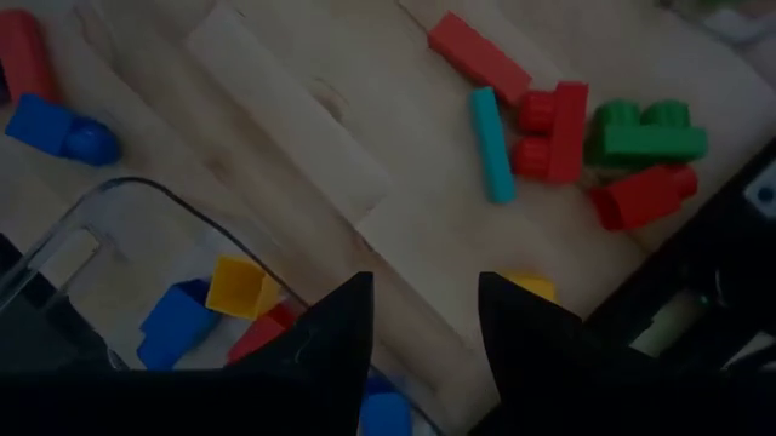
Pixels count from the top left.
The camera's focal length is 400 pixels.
If the blue block at 46,126 shifted slightly left in the frame, would the horizontal distance between the blue block at 46,126 and the yellow block at 238,298 shrink?
A. yes B. no
B.
To drag a cursor across this photo from the blue block at 46,126 to the yellow block at 238,298, which way would you move the mouse, right or left?
A. left B. right
B.
